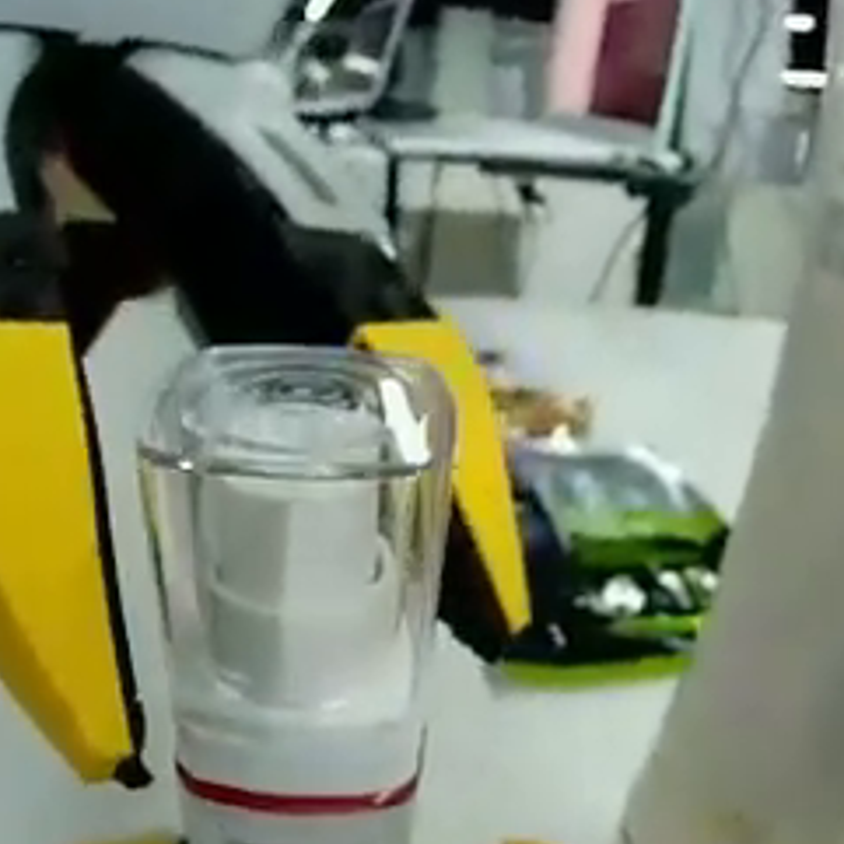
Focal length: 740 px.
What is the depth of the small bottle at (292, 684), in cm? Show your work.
Real size ≈ 2.5 cm
Edge pixels: (173, 684), (422, 684)
Apparent size = 422 − 173 = 249 px
Distance = focal length × real size ÷ apparent size = 740 × 2.5 ÷ 249 = 7.4 cm
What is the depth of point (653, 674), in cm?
20.8
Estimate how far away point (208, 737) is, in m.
0.073
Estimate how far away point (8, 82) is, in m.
0.100
